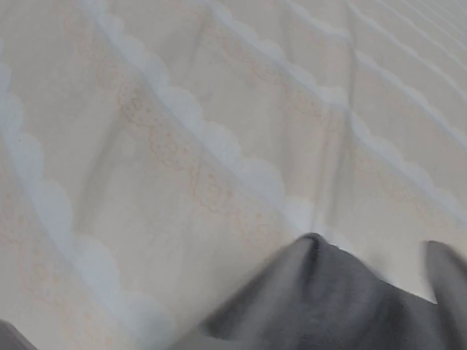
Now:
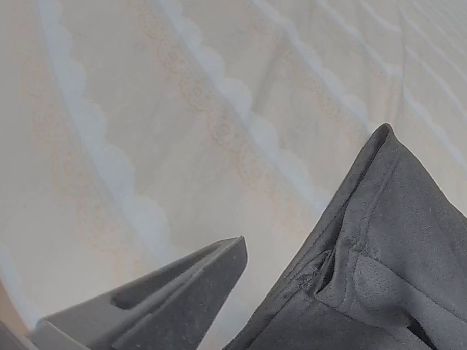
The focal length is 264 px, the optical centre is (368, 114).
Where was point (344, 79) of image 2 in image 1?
[245, 132]
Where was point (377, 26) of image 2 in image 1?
[311, 34]
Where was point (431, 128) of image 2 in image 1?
[403, 172]
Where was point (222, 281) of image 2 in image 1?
on the gripper
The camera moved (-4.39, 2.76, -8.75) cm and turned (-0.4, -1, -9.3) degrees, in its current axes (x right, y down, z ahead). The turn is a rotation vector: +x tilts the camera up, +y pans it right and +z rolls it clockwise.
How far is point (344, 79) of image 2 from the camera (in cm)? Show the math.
Same point in image 1: (245, 132)
Lens distortion: too large to triangulate
Depth: about 22.1 cm
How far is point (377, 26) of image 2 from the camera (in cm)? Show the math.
Same point in image 1: (311, 34)
Lens distortion: small
Corrected for the turn = (311, 34) rotated by (0.4, 1, 9.3) degrees = (329, 24)
Parallax in x = 329 - 377 = -48 px
Pixels from centre = 329 - 368 = -39 px
Depth = (focal length * move right - pixels from centre * move ahead) / parallax = (264 * (-4.39) - (-39) * (-8.75)) / (-48) = (-1158.96 - 341.25) / (-48) = -1500.21 / (-48) = 31.3 cm
